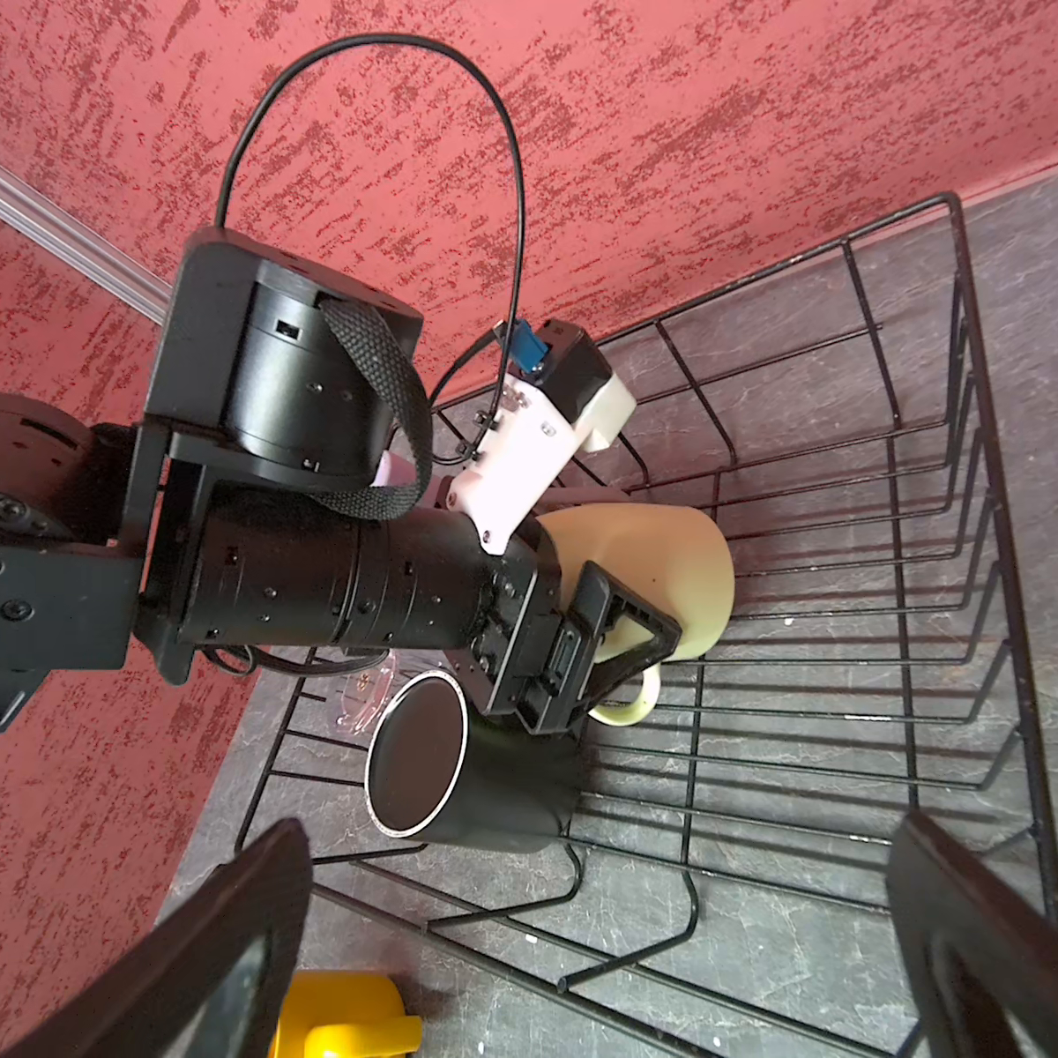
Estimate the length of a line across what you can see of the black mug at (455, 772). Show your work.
True size ~ 12.0 cm
Opposite edges: (375, 732), (565, 827)
Apparent size = sqrt((565 - 375)**2 + (827 - 732)**2) = 212 px
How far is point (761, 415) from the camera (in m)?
0.440
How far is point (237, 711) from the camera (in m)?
0.769
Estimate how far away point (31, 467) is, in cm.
16.6
